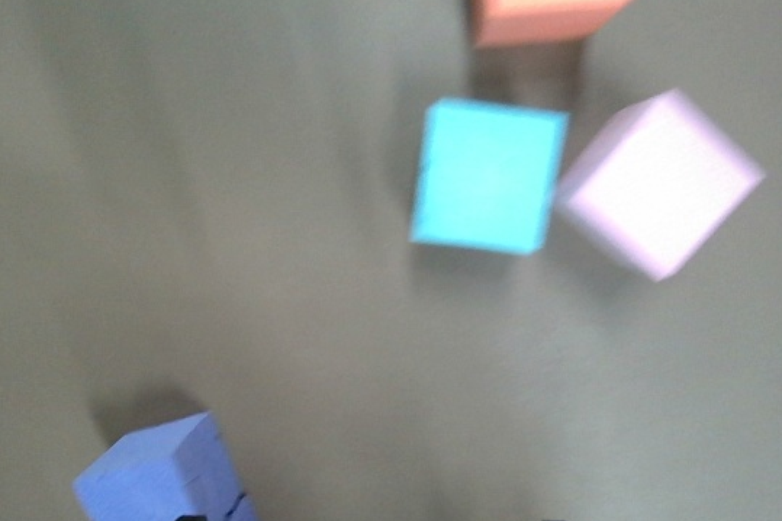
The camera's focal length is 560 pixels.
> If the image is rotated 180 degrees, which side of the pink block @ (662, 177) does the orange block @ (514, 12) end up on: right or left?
Right.
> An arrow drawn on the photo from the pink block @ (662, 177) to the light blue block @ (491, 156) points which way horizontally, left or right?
Left.
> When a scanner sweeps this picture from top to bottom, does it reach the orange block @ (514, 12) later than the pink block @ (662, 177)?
No.
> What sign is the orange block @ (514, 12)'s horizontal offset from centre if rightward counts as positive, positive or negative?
Positive.
